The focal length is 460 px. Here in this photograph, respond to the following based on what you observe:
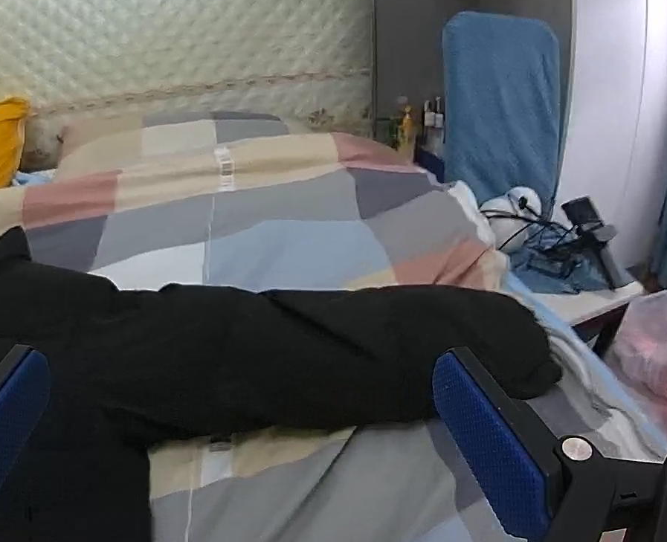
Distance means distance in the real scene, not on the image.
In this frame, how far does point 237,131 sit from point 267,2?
0.397m

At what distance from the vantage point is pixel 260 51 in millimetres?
1098

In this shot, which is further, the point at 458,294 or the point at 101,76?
the point at 101,76

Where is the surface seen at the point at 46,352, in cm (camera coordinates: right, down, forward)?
(-29.3, 9.4, 40.6)

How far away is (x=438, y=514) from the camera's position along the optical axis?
32.6 cm

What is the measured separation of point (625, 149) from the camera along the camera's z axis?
1174 millimetres

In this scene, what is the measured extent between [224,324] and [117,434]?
14.9 centimetres

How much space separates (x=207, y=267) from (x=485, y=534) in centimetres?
47.7

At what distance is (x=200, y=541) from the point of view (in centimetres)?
29.7

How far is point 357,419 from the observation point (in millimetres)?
395

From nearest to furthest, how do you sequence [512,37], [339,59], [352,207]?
[352,207] → [512,37] → [339,59]

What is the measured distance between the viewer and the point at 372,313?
46.1 cm

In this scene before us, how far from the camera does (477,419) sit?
9.7 centimetres

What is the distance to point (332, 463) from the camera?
369mm

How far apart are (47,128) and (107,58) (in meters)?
0.258

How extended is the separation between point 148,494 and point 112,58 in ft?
3.534

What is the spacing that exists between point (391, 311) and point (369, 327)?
0.118 ft

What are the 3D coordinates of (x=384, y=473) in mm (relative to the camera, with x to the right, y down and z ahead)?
(50, 172, 363)

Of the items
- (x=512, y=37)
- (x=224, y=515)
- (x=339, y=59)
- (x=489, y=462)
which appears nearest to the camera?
(x=489, y=462)

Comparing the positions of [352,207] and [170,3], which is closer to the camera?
[352,207]

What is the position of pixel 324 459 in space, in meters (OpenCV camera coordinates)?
(-0.002, 0.160, 0.368)

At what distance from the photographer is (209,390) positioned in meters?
0.384
